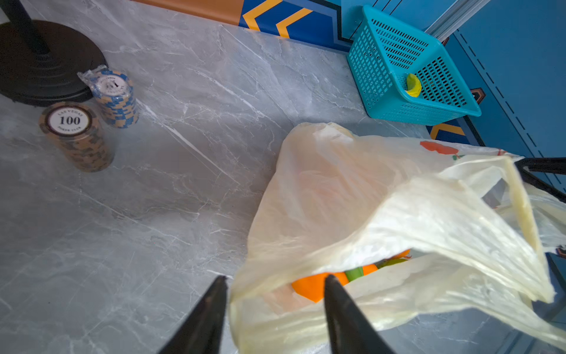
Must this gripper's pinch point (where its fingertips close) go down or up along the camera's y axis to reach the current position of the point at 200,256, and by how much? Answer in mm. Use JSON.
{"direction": "down", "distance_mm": 46}

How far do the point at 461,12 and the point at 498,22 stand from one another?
90mm

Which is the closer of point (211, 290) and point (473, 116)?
point (211, 290)

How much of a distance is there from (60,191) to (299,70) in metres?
0.446

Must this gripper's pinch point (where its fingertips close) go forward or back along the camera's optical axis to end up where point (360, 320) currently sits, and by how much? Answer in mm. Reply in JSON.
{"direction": "back", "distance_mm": 26}

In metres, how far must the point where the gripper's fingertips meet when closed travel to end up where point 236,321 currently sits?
0.046

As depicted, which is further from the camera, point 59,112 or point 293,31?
point 293,31

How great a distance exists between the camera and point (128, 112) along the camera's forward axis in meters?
0.246

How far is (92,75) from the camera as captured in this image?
21.1cm

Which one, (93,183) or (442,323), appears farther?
(442,323)

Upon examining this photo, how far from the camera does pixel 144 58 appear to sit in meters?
0.311

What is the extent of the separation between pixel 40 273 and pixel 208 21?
43.4 cm

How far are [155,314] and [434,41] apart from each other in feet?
2.896

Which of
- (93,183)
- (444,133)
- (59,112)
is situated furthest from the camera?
(444,133)

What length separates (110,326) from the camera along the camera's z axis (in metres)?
0.196

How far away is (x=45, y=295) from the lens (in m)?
0.186

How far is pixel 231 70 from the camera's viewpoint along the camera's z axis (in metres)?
0.373

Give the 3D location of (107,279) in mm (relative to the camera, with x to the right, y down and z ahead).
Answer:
(-176, 103, 207)

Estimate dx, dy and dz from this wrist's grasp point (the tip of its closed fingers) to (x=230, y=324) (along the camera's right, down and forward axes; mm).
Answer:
(-27, 34, 26)

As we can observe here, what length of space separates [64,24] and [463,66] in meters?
0.902

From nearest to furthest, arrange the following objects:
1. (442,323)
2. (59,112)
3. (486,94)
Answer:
(59,112), (442,323), (486,94)

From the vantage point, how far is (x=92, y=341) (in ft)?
0.617

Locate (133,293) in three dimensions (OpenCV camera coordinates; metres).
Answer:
(-0.151, 0.120, 0.211)

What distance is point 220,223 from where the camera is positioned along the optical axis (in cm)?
27.1

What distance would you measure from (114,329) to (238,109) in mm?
307

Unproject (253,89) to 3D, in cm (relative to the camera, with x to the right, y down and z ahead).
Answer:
(-4.2, -14.9, 37.8)

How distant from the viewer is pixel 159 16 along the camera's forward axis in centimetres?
35.0
